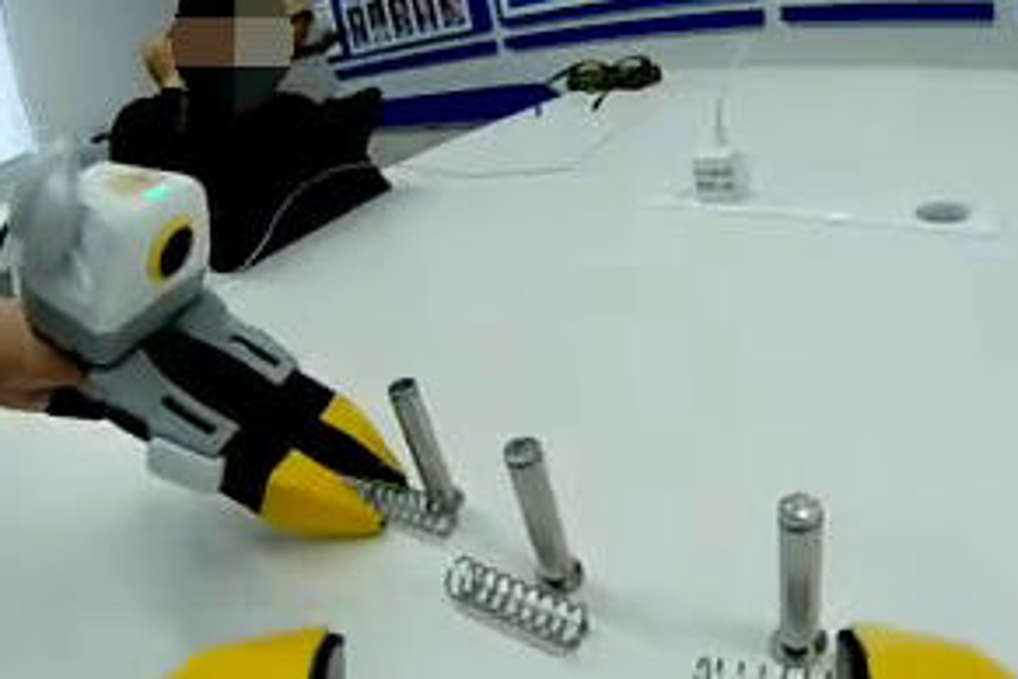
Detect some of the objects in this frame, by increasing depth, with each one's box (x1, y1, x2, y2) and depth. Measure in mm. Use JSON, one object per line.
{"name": "metal pin", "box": [770, 494, 826, 665], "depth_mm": 187}
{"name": "metal pin", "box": [504, 438, 584, 595], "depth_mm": 233}
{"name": "metal pin", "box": [388, 378, 465, 514], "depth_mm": 279}
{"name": "white power adapter", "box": [693, 144, 752, 203], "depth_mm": 541}

